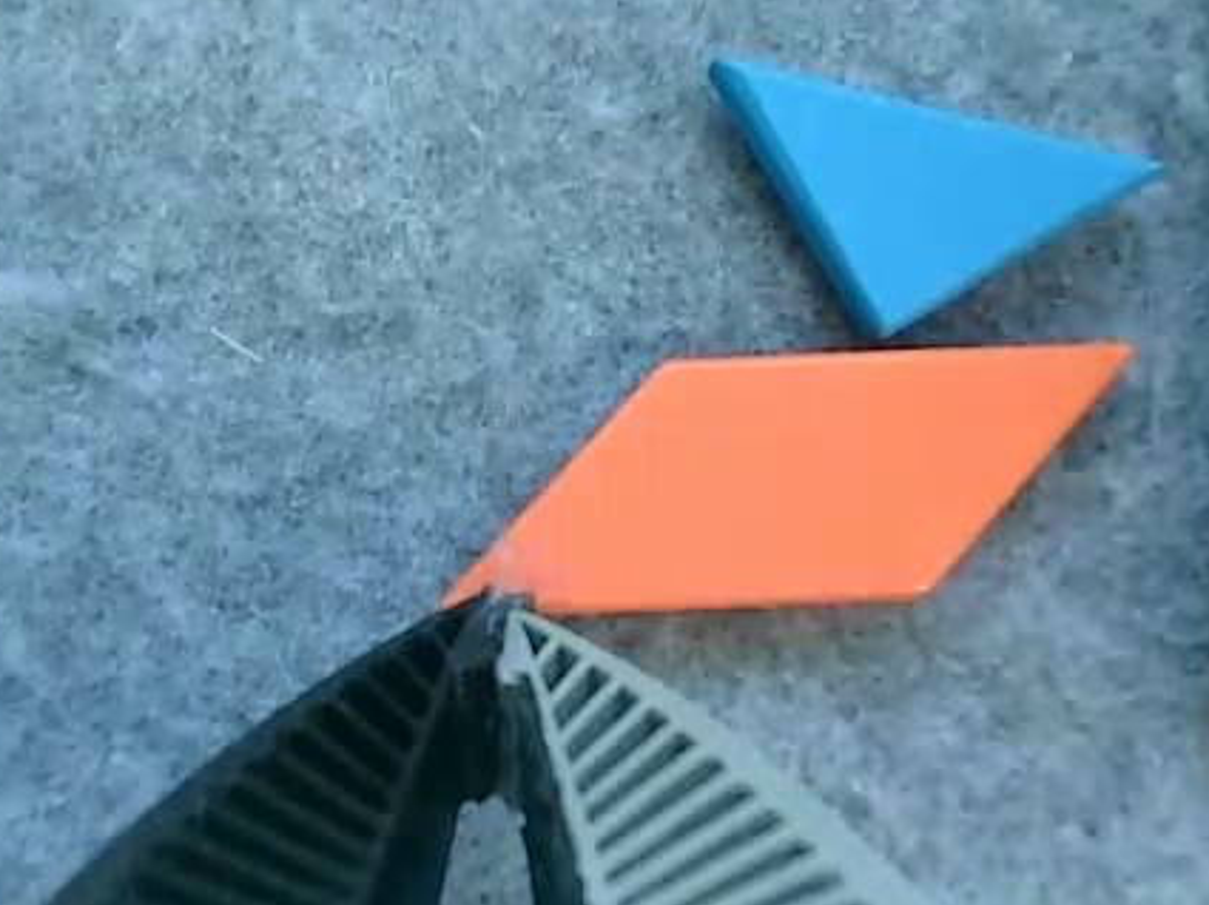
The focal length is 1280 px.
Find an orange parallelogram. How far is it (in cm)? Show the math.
Location: (809, 482)
Edges: (783, 353), (792, 603)
Apparent size = √((792 - 783)² + (603 - 353)²) = 250 px
Physical size ≈ 2.5 cm
Depth = focal length · physical size / apparent size = 1280 · 2.5 / 250 = 12.8 cm
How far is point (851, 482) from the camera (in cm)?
12.7
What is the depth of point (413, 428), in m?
0.137
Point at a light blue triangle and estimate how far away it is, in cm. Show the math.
Location: (920, 203)
Edges: (879, 336), (935, 107)
Apparent size = √((935 - 879)² + (336 - 107)²) = 236 px
Physical size ≈ 2.4 cm
Depth = focal length · physical size / apparent size = 1280 · 2.4 / 236 = 13.0 cm
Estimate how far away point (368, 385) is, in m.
0.137
